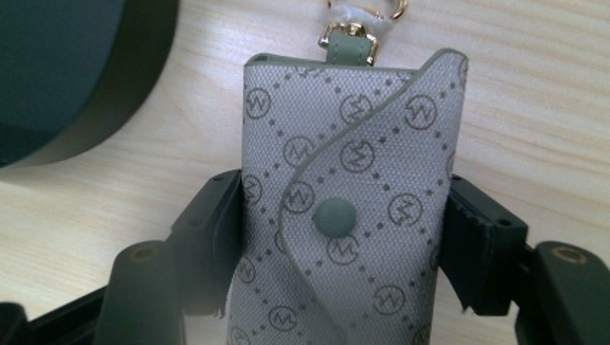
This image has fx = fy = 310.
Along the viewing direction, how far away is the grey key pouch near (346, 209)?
Its depth is about 7.8 centimetres.

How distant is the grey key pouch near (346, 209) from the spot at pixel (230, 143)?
Looks like 6.8 centimetres.

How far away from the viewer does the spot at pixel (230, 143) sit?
The camera is 12.9 centimetres from the spot at pixel (230, 143).

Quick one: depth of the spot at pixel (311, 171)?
The spot at pixel (311, 171) sits about 7.8 centimetres away.

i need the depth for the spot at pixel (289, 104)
Roughly 7.8 centimetres from the viewpoint.

